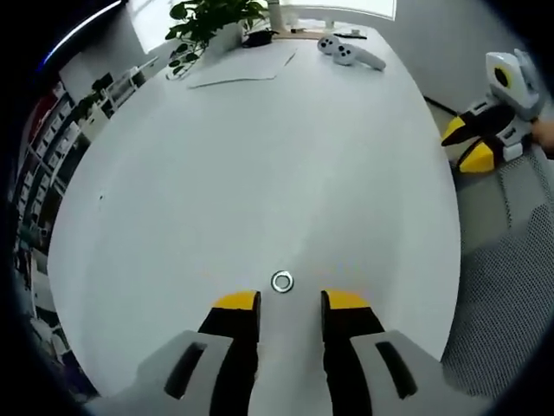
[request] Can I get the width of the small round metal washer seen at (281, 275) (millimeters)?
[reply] 19 millimeters
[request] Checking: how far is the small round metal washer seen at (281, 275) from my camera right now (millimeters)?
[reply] 152 millimeters
